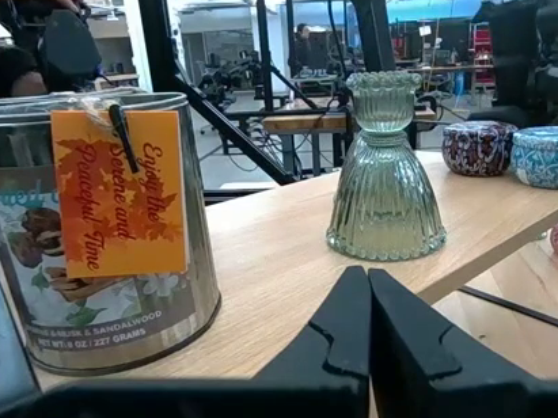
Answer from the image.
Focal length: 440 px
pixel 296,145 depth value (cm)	230.3
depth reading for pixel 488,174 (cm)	36.6
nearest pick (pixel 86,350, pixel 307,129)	pixel 86,350
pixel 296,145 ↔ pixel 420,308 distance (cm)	225.2
